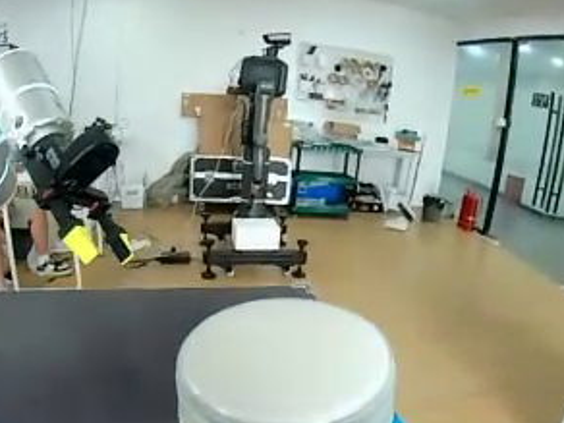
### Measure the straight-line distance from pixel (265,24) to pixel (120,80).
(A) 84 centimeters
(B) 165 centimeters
(B)

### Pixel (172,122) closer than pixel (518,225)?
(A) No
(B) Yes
(A)

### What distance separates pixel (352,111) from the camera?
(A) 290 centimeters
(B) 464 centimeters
(B)

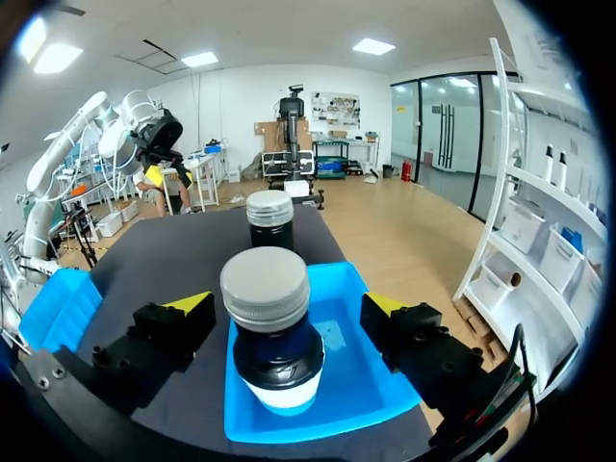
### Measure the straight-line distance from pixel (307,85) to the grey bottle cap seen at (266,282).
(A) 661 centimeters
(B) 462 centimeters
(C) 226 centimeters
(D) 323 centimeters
(B)

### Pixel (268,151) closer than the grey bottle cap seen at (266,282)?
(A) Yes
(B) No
(B)

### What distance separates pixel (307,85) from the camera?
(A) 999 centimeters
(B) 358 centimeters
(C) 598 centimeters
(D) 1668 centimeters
(B)

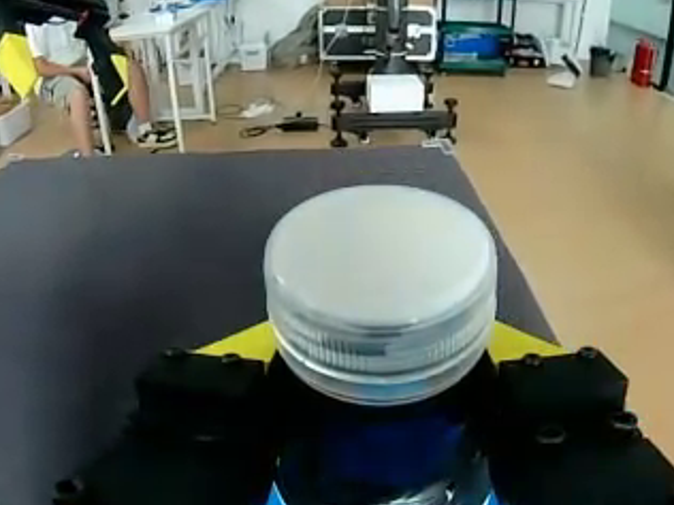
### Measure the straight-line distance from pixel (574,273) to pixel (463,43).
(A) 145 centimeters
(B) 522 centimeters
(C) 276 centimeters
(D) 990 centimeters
(C)

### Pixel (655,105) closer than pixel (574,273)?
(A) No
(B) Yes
(A)

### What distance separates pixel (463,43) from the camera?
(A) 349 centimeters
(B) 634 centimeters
(A)

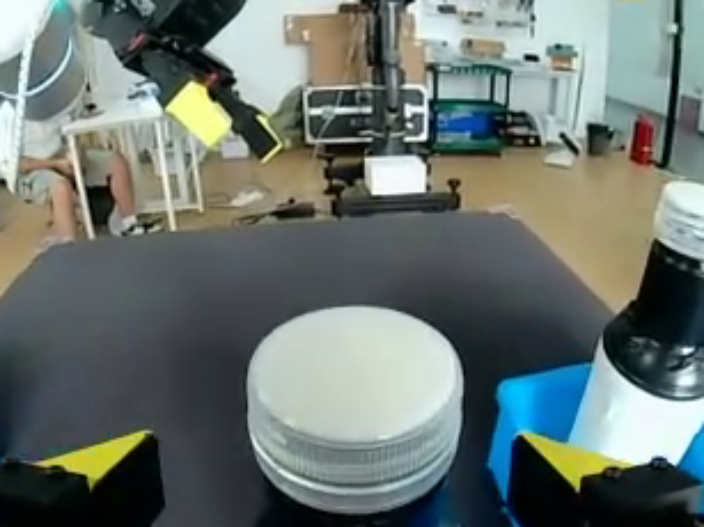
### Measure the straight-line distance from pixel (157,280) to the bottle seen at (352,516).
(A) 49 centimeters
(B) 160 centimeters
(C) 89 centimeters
(A)

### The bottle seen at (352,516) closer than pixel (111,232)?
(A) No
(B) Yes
(B)

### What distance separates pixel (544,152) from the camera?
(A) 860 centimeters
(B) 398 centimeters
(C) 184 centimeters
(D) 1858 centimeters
(B)

